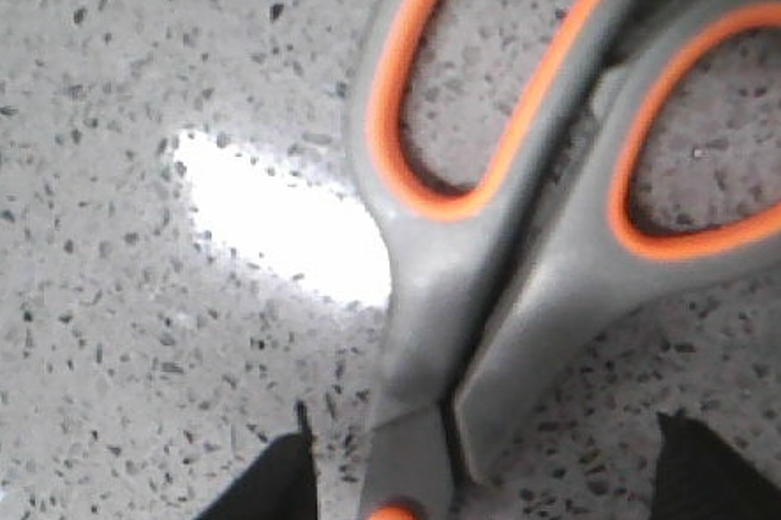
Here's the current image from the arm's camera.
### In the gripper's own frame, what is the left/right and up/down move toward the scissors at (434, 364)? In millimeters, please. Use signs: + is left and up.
+9, +8

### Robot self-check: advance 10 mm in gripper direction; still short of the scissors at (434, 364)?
Yes.

